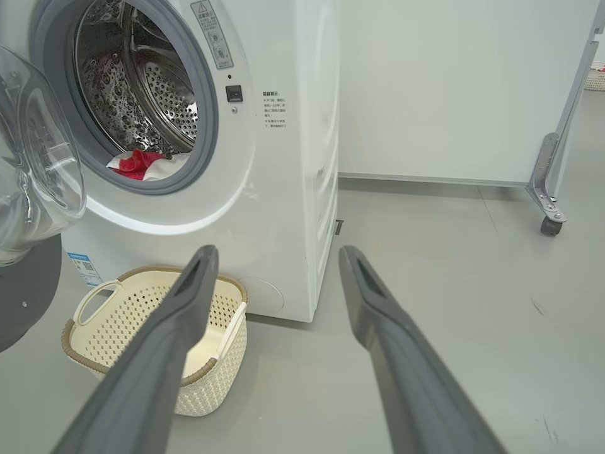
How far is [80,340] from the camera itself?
0.47 meters

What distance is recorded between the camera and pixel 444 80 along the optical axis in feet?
2.90

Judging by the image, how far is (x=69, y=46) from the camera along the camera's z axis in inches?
19.04

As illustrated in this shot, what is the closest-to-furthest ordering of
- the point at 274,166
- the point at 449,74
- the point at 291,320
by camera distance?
the point at 274,166
the point at 291,320
the point at 449,74

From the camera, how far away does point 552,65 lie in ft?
2.70

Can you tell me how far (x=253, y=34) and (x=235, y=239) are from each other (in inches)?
11.77

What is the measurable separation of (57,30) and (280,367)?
65.5cm

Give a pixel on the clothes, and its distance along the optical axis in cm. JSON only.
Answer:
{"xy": [140, 164], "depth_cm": 56.4}

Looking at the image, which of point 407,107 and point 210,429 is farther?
point 407,107

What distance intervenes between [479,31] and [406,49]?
164mm

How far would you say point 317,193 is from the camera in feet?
1.81

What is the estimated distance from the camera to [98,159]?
0.55 metres

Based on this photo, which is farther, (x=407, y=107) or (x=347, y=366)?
(x=407, y=107)

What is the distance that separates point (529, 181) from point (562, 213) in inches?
5.53

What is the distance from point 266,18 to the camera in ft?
1.20

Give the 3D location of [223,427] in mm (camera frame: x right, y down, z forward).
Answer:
(-126, 323, 462)

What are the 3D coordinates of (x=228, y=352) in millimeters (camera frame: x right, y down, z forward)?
(-114, 194, 457)

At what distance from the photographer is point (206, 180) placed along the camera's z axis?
1.651ft
